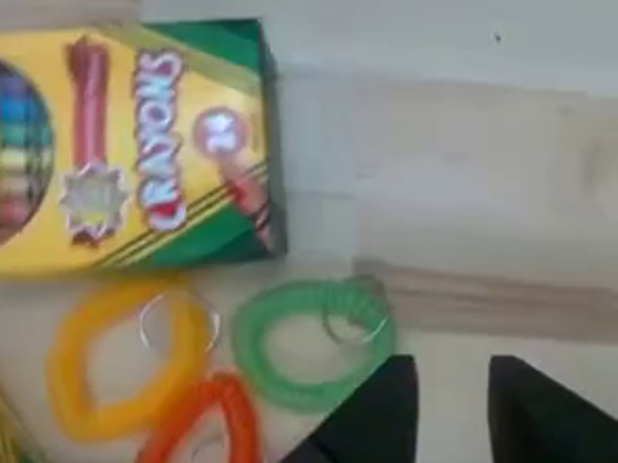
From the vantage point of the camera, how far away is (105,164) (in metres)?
0.20

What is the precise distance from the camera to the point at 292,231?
23.2 centimetres

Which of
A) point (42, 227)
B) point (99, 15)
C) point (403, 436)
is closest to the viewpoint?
point (403, 436)

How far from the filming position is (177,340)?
22.7 cm

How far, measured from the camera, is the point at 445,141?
0.23 meters

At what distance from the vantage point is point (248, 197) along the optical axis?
198 mm

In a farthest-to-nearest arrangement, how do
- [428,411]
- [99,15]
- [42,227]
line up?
[99,15], [428,411], [42,227]

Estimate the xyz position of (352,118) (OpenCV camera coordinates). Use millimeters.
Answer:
(16, -39, 236)

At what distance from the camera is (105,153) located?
0.662 ft

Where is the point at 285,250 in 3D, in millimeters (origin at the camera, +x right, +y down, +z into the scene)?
(-7, 6, 227)

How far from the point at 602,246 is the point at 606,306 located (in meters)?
0.02

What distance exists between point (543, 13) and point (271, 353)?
0.500ft

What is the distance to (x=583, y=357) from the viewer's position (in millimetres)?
221

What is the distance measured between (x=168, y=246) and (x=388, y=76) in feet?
0.32

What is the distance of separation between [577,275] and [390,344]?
2.71 inches

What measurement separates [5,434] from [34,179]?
0.08 meters

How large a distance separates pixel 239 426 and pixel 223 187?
0.257 ft

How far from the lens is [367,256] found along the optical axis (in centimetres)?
23.0

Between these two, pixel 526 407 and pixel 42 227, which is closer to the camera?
pixel 526 407

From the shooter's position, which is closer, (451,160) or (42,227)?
(42,227)

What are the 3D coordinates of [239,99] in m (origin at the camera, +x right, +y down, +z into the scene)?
(-0.019, -0.038, 0.205)

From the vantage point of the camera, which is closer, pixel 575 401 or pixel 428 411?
pixel 575 401

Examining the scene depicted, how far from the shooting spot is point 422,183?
23.2 centimetres
